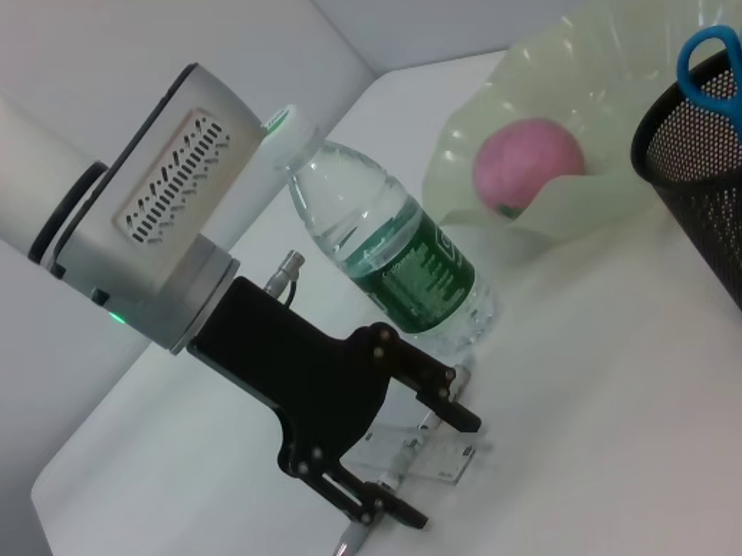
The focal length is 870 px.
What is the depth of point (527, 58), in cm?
62.3
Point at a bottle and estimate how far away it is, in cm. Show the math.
Location: (360, 214)
Edges: (268, 124), (480, 337)
Apparent size = √((480 - 268)² + (337 - 124)²) = 301 px
Actual size ≈ 18.1 cm
Distance from the camera = focal length × actual size / apparent size = 870 × 18.1 / 301 = 52.3 cm
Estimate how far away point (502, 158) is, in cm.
54.0
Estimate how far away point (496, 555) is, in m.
0.41
